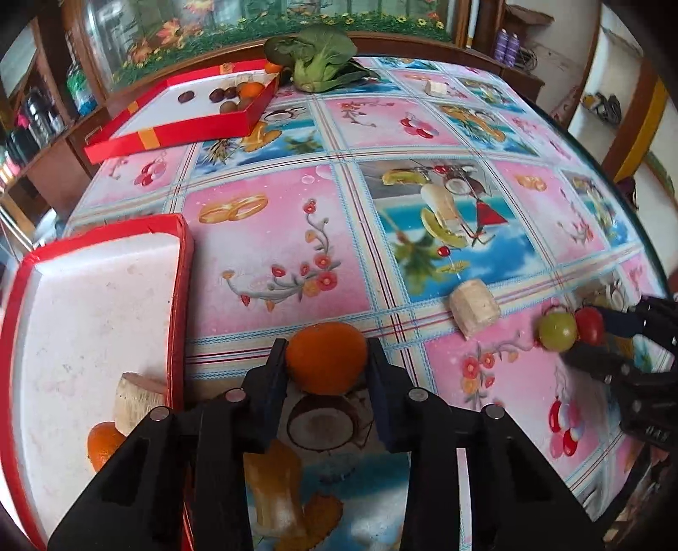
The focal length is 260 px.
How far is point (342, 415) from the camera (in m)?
0.111
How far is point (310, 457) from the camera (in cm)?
10.1
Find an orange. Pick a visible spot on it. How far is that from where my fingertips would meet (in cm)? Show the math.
Where the fingertips would meet: pixel (325, 346), depth ≈ 13.1 cm
Orange: pixel (325, 357), depth ≈ 9.9 cm
Ahead = object depth - fingertip depth = 9.9 - 13.1 = -3.2 cm
Right of the fingertips ≈ 0.0 cm
Down from the fingertips ≈ -0.4 cm
Straight-line distance = sqrt(ahead^2 + right^2 + down^2) = sqrt((-3.2)^2 + 0.0^2 + (-0.4)^2) = 3.2 cm
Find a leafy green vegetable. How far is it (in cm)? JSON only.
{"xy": [318, 59], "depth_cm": 24.7}
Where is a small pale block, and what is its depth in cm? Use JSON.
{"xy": [435, 88], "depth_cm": 28.2}
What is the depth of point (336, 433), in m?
0.107
